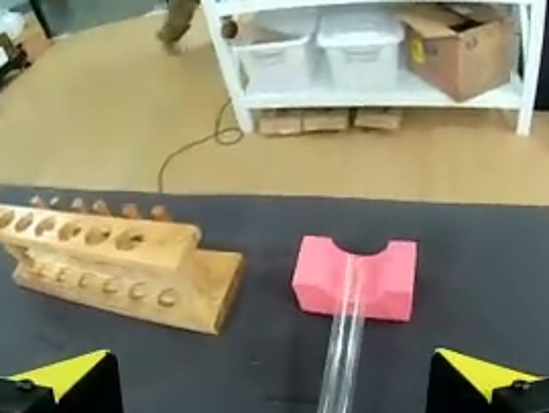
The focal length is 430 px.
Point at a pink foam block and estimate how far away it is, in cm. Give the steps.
Location: (385, 271)
Edge pixels: (296, 272), (413, 282)
Size in the image = √((413 - 296)² + (282 - 272)²) = 117 px
Actual size ≈ 7.9 cm
Distance from the camera = focal length · actual size / size in the image = 430 · 7.9 / 117 = 29.0 cm
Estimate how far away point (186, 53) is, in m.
2.570
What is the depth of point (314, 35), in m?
1.516
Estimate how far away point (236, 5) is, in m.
1.371
